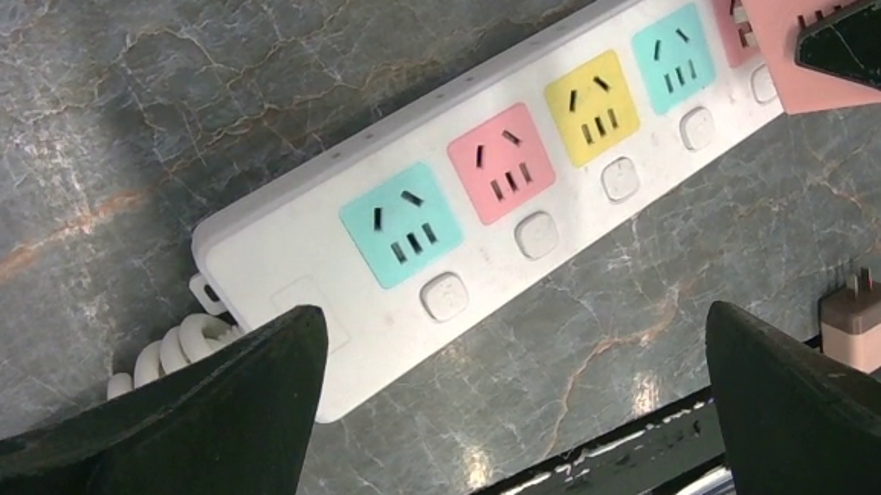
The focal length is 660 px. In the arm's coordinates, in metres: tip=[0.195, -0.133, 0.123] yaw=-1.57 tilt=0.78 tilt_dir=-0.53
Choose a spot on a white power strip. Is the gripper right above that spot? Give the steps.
White power strip: at (442, 210)
Where the gripper would land: (401, 238)
Offset right in the picture: about 0.015 m
Offset up in the picture: about 0.008 m
Picture right, in the arm's axes = (cos(yaw), sin(yaw)) = (cos(-1.57), sin(-1.57)) = (0.001, -1.000)
Picture up, in the arm's axes = (-sin(yaw), cos(yaw)) = (1.000, 0.001)
Move = offset right * picture right + offset up * picture up = 0.015 * (0.001, -1.000) + 0.008 * (1.000, 0.001) = (0.008, -0.015) m
Target = tip + move = (0.195, -0.133) + (0.008, -0.015) = (0.203, -0.148) m
Length of the move = sqrt(0.008^2 + (-0.015)^2) = 0.017 m
Lined up (within 0.02 m)? 0.017 < 0.02, so yes
